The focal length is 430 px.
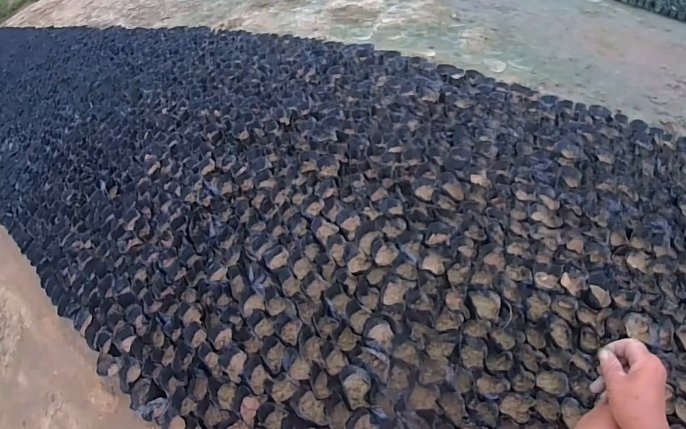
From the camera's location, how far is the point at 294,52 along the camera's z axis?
176.2 cm

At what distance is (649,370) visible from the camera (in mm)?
349

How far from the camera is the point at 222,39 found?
2030 millimetres

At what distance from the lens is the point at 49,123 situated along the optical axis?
71.24 inches

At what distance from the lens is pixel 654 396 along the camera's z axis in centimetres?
33.2

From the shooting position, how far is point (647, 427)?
0.32 metres
